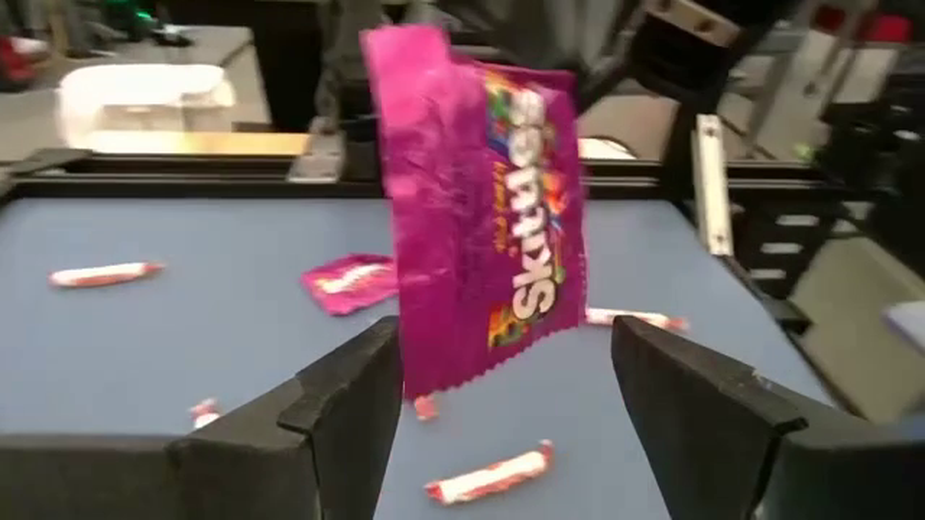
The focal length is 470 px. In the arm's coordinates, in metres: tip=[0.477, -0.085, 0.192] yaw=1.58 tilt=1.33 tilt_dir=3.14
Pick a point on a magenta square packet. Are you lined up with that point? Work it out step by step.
Magenta square packet: pixel (477, 117)
Where the gripper would land, going straight down: (509, 345)
Offset right in the picture ~ -0.010 m
Offset up in the picture ~ 0.013 m
Picture right, in the arm's axes = (cos(yaw), sin(yaw)) = (cos(1.58), sin(1.58)) = (-0.009, 1.000)
Picture up, in the arm's axes = (-sin(yaw), cos(yaw)) = (-1.000, -0.009)
Move = offset right * picture right + offset up * picture up = -0.010 * (-0.009, 1.000) + 0.013 * (-1.000, -0.009) = (-0.013, -0.010) m
Target = tip + move = (0.477, -0.085) + (-0.013, -0.010) = (0.464, -0.095) m
Distance to move = sqrt((-0.013)**2 + (-0.010)**2) = 0.016 m
Lined up (within 0.02 m)? 0.016 < 0.02, so yes
